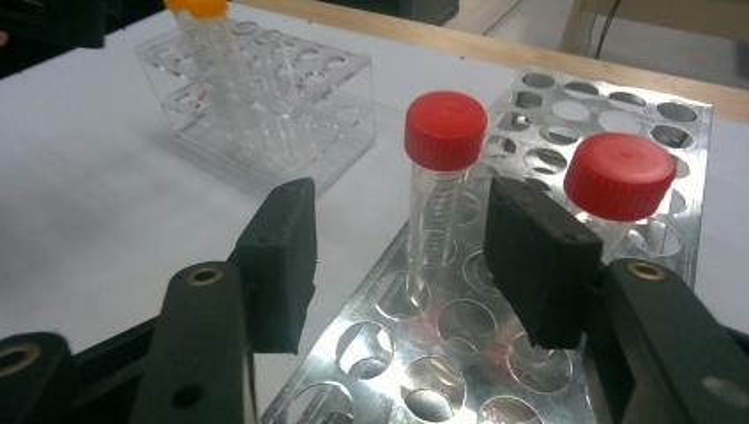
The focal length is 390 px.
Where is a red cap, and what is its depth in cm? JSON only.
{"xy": [446, 117], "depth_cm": 9.8}
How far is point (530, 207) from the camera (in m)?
0.086
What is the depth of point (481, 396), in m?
0.111
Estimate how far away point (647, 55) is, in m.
1.767
